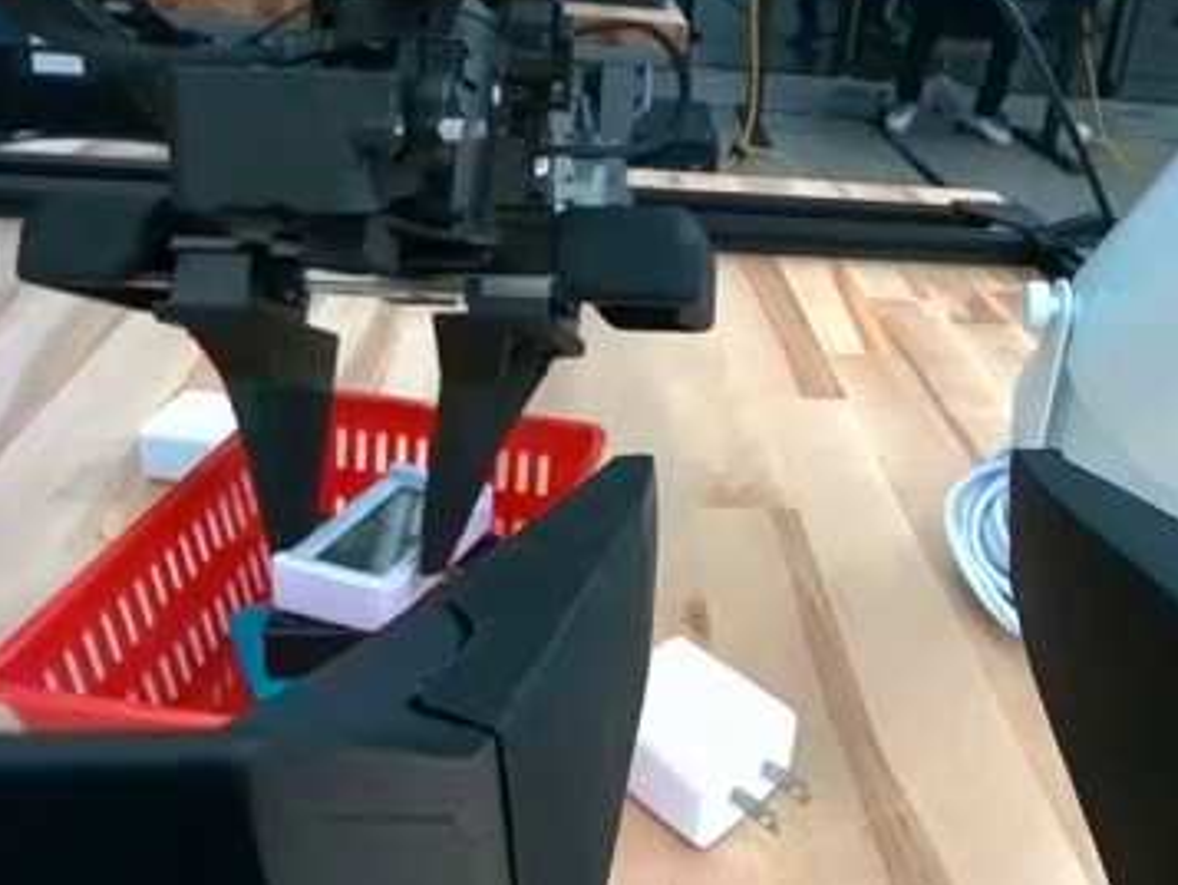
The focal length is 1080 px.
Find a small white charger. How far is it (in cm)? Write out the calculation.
Location: (717, 728)
Edge pixels: (666, 822), (758, 684)
Size in pixels = √((758 - 666)² + (822 - 684)²) = 166 px
Real size ≈ 4.2 cm
Depth = focal length × real size / size in pixels = 1080 × 4.2 / 166 = 27.3 cm
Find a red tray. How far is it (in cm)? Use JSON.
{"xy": [117, 662], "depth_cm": 27.7}
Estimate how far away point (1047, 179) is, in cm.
376.4
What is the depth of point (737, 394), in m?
0.53
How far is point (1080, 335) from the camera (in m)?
0.35
